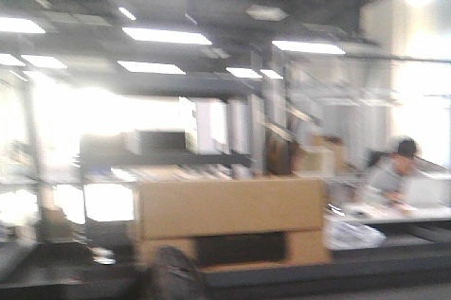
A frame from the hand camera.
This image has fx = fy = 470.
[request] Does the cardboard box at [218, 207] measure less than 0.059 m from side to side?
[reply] No
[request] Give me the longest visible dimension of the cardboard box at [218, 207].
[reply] Around 0.462 m
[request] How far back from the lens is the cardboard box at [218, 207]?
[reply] Around 1.121 m
